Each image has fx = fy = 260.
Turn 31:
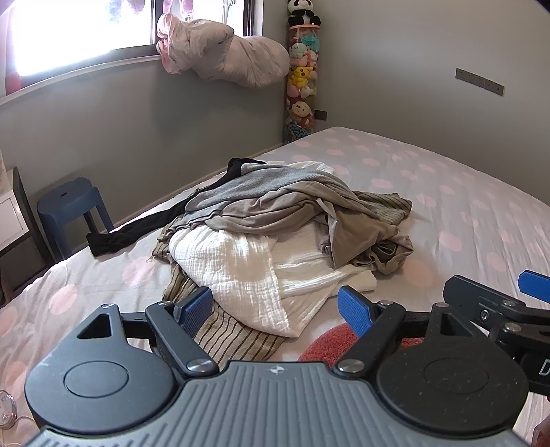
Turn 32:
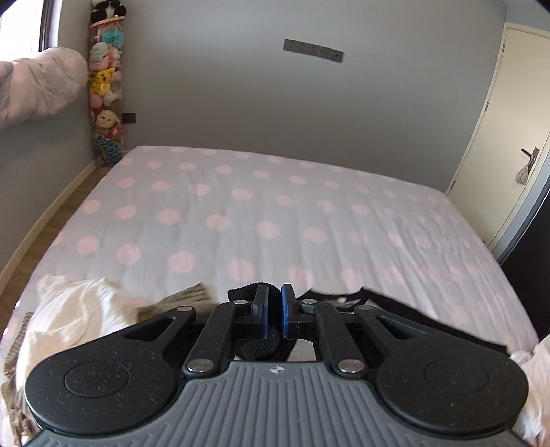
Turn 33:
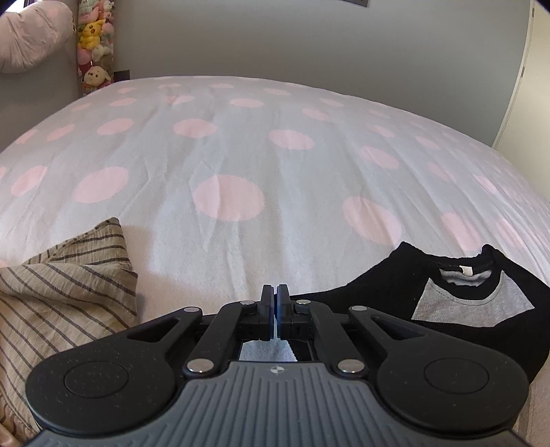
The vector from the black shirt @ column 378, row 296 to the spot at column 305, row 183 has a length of 15.8 cm.
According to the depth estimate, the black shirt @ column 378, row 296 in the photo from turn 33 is 17.7 cm from the camera.
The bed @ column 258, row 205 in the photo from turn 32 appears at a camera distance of 85.4 cm.
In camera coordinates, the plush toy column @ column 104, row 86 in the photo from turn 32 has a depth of 131.6 cm.
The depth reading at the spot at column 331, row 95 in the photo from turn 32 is 168.2 cm.
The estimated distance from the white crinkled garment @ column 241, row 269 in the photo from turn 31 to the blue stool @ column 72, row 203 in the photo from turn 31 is 77.0 cm.
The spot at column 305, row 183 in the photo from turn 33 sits 28.9 cm from the camera.
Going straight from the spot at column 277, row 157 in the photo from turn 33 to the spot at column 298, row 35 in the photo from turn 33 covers 139.9 cm.
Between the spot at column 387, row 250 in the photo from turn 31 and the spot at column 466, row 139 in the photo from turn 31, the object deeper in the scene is the spot at column 466, row 139 in the photo from turn 31.
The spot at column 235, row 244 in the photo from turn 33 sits 20.6 cm from the camera.
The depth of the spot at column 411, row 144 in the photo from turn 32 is 191.8 cm.
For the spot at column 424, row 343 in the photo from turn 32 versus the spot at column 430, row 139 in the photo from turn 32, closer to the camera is the spot at column 424, row 343 in the photo from turn 32.
